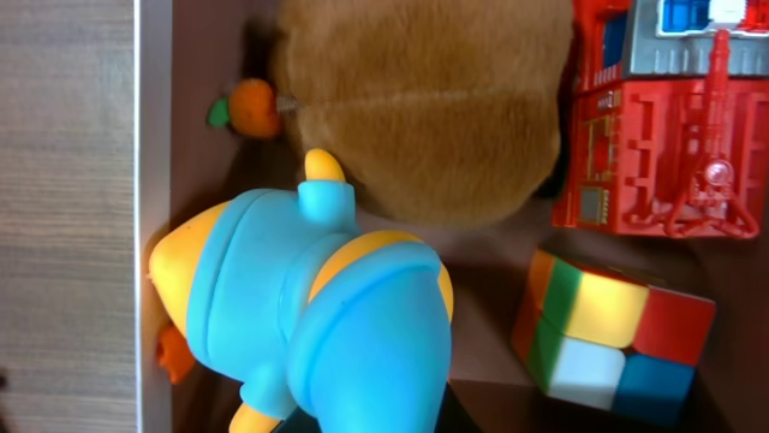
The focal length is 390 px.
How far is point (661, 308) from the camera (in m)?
0.135
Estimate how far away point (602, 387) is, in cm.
14.0
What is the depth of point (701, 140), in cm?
11.1
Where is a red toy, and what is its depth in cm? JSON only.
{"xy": [668, 132], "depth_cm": 11.4}
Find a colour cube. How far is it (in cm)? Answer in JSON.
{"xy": [609, 332], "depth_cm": 13.8}
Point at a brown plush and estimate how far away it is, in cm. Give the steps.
Position in the image: (421, 78)
Opposite edges: (294, 113), (556, 113)
Size in the image = 556 − 294 = 262 px
Physical size ≈ 8.1 cm
Distance = focal length × physical size / size in the image = 390 × 8.1 / 262 = 12.1 cm
